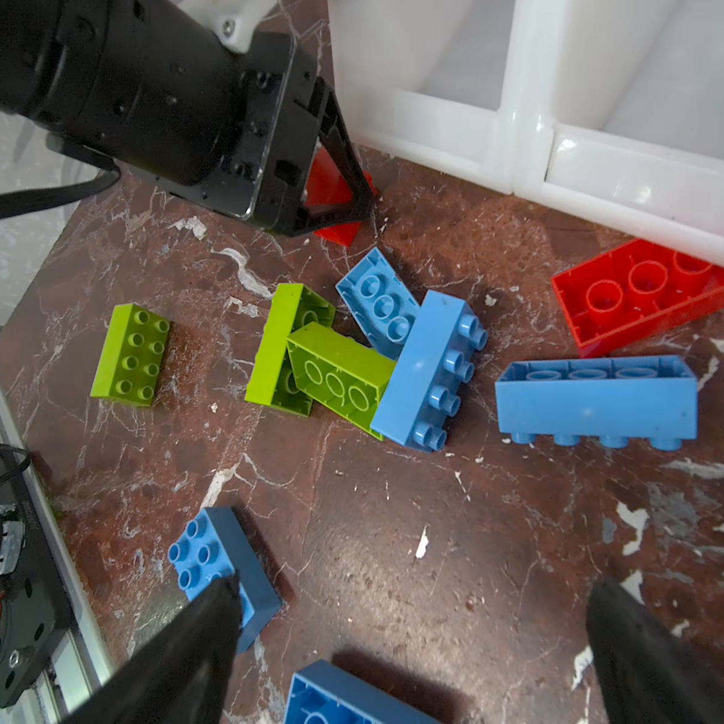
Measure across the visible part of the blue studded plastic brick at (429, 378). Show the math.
Actual size ≈ 6.2 cm
Opposite edges: (403, 444), (462, 300)
Size in the image = √((462 - 403)² + (444 - 300)²) = 156 px
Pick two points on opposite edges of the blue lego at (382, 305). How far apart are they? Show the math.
Actual size ≈ 3.2 cm
Opposite edges: (358, 323), (406, 288)
Size in the image = √((406 - 358)² + (323 - 288)²) = 59 px
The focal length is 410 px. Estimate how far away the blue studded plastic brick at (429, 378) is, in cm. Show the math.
Distance = focal length · actual size / size in the image = 410 · 6.2 / 156 = 16.3 cm
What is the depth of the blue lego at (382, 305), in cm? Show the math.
Distance = focal length · actual size / size in the image = 410 · 3.2 / 59 = 22.2 cm
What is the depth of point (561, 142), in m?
0.16
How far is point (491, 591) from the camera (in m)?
0.17
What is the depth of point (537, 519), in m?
0.17
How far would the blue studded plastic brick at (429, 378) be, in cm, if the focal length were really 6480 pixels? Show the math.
Distance = focal length · actual size / size in the image = 6480 · 6.2 / 156 = 257.5 cm
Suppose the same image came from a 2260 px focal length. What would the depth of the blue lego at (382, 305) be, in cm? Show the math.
Distance = focal length · actual size / size in the image = 2260 · 3.2 / 59 = 122.6 cm
